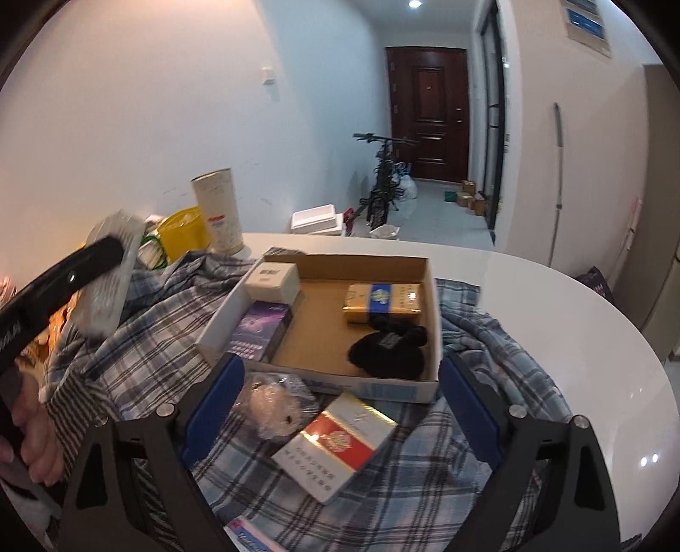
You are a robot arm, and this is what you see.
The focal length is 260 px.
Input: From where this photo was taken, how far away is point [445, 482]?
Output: 14.5 cm
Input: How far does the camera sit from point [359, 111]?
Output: 224.3 cm
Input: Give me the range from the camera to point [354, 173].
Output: 238.2 cm
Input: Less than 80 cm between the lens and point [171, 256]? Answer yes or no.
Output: yes
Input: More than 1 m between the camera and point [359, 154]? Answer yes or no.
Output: yes
